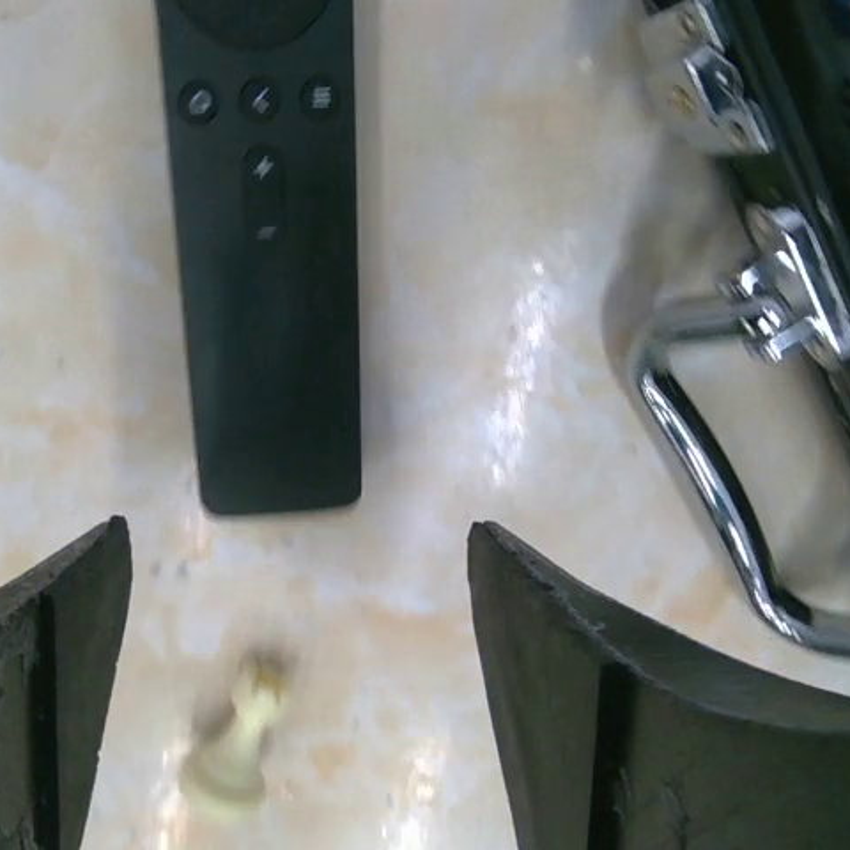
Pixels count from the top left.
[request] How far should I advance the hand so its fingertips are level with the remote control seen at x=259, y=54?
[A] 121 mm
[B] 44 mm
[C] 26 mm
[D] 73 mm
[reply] [D]
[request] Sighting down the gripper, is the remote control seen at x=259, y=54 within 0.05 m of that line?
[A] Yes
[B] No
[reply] [B]
